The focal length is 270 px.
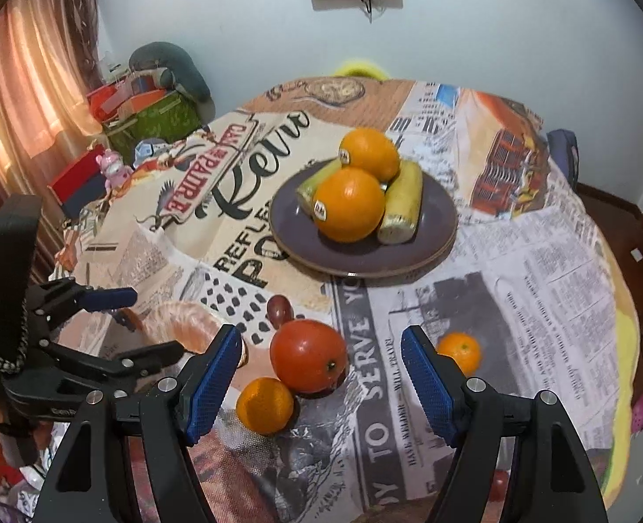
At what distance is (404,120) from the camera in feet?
1.404

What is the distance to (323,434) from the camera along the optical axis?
0.148 metres

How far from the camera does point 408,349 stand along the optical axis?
10.4 cm

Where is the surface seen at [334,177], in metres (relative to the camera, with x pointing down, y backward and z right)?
(-0.074, -0.230, 0.012)

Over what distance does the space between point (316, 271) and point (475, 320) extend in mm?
144

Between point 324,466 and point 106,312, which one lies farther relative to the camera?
point 106,312

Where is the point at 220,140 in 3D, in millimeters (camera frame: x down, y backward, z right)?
(-223, -442, -186)

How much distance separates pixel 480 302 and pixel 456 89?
514 millimetres

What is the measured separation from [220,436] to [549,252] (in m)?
0.343

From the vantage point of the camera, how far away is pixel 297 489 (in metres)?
0.120

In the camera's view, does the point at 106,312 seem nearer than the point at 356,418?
No

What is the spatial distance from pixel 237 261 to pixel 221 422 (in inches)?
6.21

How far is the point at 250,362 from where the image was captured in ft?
0.619

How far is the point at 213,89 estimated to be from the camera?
1.284 m

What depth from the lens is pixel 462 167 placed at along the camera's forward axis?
317 mm

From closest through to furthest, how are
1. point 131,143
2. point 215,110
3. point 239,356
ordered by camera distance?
1. point 239,356
2. point 131,143
3. point 215,110

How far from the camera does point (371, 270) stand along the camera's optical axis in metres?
0.219

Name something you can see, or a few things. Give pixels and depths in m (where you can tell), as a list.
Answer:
- dark round plate (433,230): 0.249 m
- red tomato (308,357): 0.149 m
- curtain (28,80)
- newspaper-print cloth (546,278): 0.199 m
- peeled pomelo segment (188,327): 0.193 m
- dark red grape-like fruit (280,309): 0.203 m
